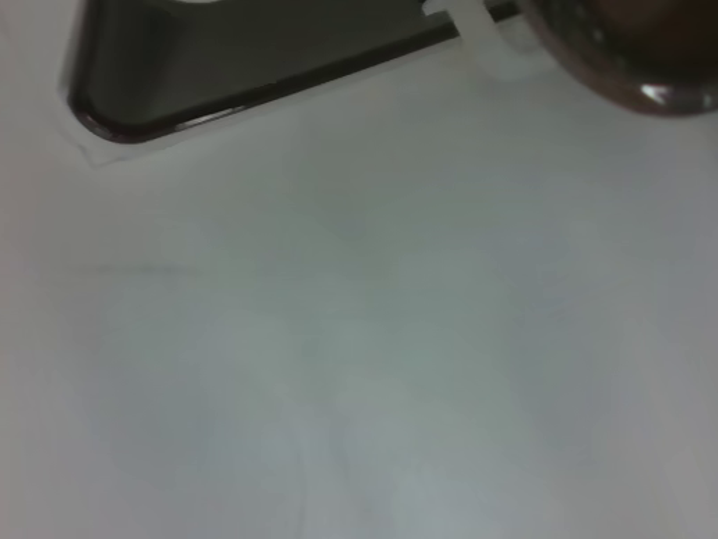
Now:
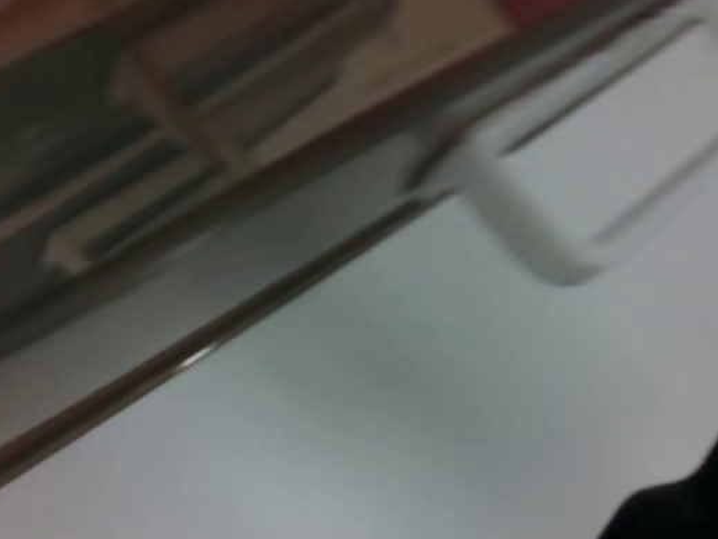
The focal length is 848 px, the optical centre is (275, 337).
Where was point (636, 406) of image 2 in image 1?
out of view
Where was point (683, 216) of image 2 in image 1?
out of view
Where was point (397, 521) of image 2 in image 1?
[678, 440]
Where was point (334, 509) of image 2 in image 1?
[617, 403]
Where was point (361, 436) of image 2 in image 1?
[665, 334]
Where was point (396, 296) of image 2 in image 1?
out of view
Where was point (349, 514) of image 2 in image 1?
[631, 415]
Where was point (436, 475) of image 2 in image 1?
out of view
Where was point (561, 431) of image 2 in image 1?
out of view
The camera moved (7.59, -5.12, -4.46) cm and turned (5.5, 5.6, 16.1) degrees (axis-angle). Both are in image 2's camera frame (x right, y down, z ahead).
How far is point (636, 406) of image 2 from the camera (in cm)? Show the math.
Match in image 1: out of view, so can't triangulate
Depth ≈ 46.3 cm
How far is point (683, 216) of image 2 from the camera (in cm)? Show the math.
Match in image 1: out of view, so can't triangulate
Depth ≈ 52.2 cm
